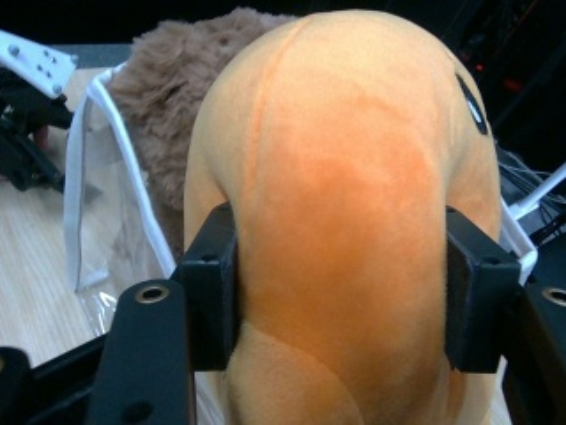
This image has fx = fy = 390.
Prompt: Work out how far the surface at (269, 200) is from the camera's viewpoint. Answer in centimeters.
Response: 7.8 centimeters.

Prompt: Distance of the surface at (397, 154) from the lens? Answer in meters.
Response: Depth: 0.077 meters.

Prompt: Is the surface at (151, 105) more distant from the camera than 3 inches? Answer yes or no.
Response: yes

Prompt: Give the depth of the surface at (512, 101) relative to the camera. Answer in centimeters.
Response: About 132.1 centimeters.

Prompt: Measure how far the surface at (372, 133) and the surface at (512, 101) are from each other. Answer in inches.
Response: Best guess: 59.8 inches.

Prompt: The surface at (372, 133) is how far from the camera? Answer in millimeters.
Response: Approximately 77 millimeters.

